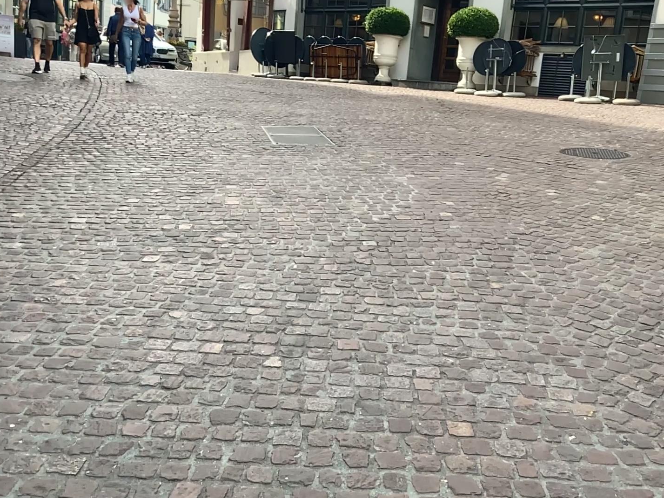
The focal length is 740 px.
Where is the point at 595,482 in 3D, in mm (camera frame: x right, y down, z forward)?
(817, 723, 2279)

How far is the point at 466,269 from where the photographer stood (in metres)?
4.32

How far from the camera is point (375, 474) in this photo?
7.47 feet

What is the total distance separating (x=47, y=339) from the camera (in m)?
3.15

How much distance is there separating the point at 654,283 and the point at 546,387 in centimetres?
161

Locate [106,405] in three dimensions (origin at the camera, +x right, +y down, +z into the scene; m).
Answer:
(-0.78, 0.54, 2.64)

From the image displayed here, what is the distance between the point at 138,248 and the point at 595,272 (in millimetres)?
2660

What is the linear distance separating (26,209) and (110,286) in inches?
66.7

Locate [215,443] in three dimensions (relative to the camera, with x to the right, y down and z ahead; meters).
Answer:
(-0.37, 0.63, 2.42)

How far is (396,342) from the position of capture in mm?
3248

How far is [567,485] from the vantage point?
7.40 feet

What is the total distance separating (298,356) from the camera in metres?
3.07

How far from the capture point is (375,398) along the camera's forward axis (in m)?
2.75

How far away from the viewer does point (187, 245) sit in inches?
176

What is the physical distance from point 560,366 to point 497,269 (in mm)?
1327

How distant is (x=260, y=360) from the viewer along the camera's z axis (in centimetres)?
302
